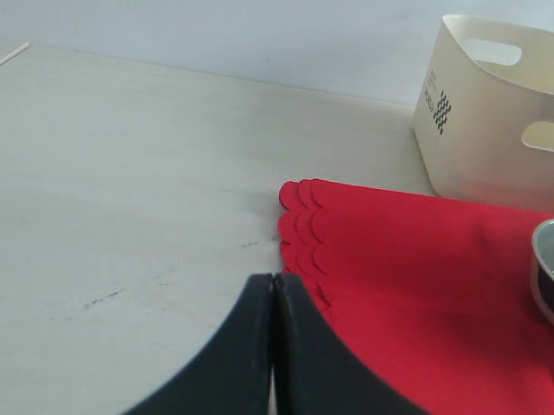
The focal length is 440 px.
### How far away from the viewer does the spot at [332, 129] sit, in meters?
0.563 m

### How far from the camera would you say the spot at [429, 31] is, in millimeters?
595 mm

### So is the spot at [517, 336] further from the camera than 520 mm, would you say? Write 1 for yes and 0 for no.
0

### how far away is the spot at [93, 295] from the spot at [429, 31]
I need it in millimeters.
529 mm

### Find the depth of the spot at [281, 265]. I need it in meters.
0.362 m

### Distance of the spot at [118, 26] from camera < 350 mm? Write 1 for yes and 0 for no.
0

